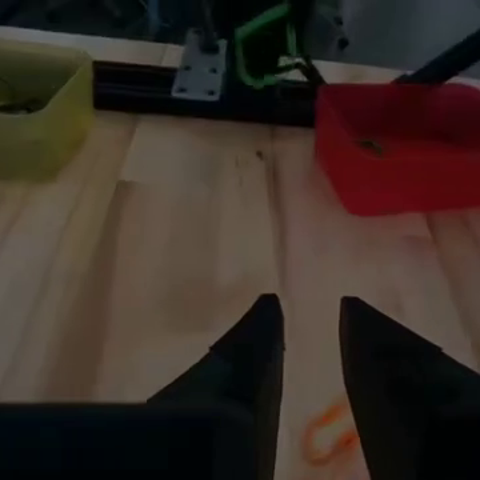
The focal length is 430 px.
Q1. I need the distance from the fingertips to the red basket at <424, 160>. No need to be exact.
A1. The fingertips are 28 centimeters from the red basket at <424, 160>.

